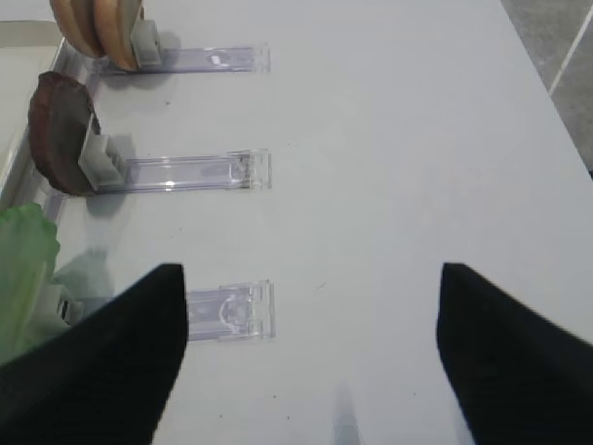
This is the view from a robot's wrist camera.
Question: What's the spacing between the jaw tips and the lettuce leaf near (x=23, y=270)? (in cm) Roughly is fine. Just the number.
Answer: 20

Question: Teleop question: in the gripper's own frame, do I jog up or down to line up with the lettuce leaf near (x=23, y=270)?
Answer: down

